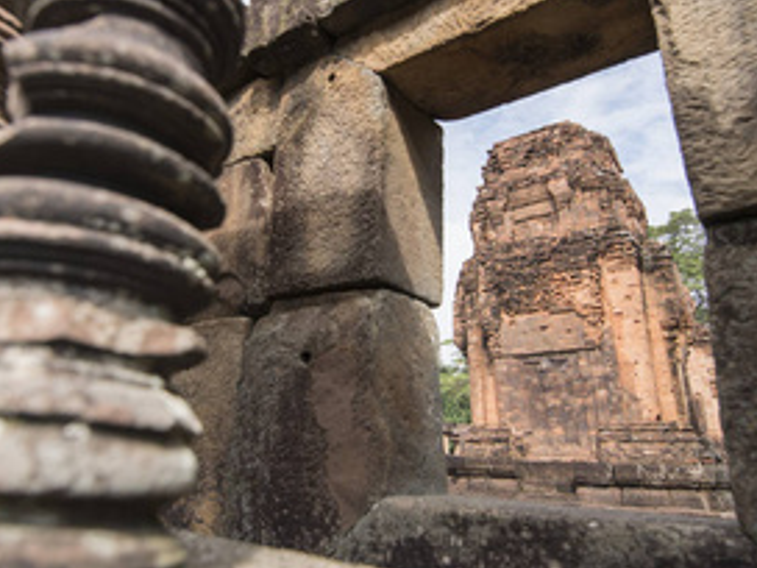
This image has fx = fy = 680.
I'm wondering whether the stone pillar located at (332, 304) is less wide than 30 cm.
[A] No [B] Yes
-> [A] No
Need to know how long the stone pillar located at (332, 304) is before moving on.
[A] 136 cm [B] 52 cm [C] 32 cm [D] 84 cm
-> [A] 136 cm
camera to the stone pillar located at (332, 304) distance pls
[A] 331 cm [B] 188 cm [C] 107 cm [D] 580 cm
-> [B] 188 cm
